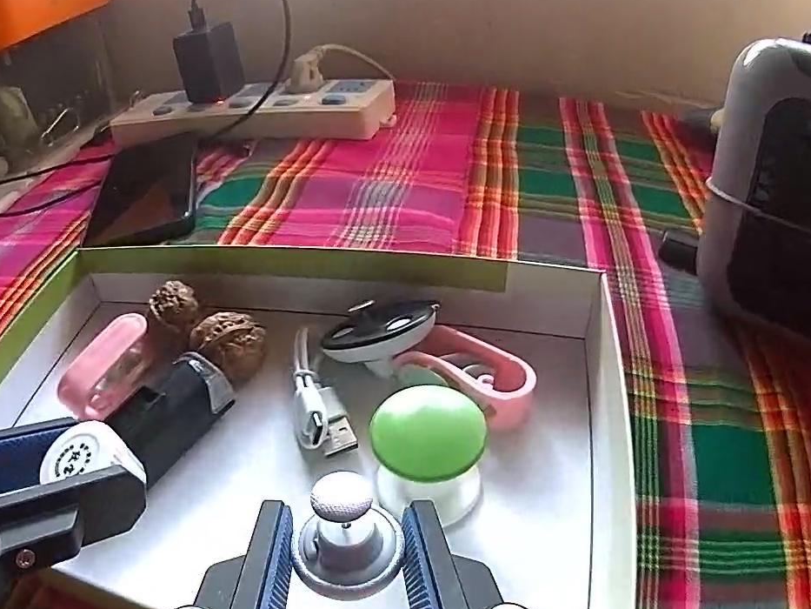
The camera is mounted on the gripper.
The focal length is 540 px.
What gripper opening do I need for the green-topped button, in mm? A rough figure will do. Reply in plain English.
Edge to edge, the green-topped button spans 33mm.
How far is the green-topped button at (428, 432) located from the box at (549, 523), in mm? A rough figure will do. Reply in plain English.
The green-topped button at (428, 432) and the box at (549, 523) are 52mm apart.
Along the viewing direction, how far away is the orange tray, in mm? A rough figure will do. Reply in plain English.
The distance between the lens and the orange tray is 342mm.
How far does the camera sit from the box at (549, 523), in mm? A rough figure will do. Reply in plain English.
The camera is separated from the box at (549, 523) by 155mm.
